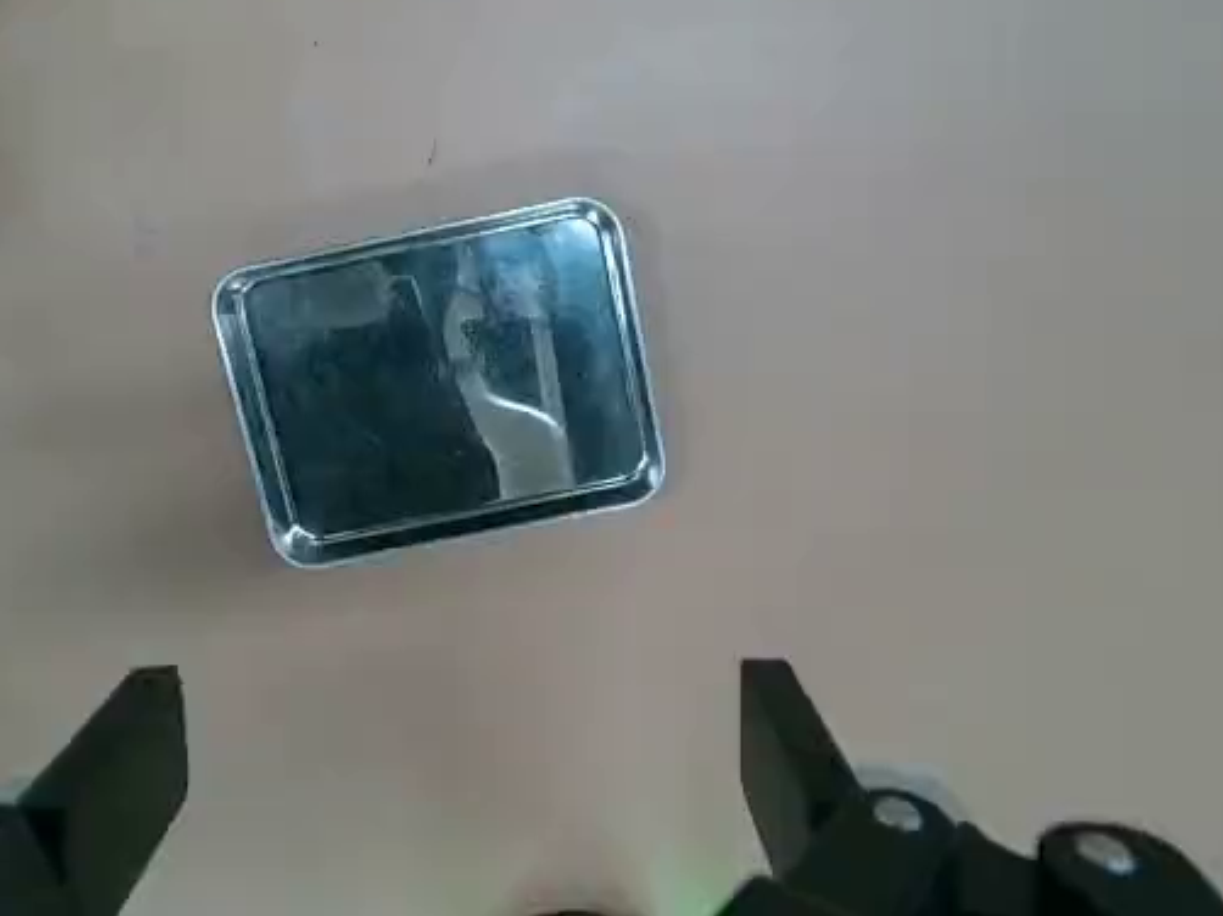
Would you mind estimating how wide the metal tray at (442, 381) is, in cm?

26.9

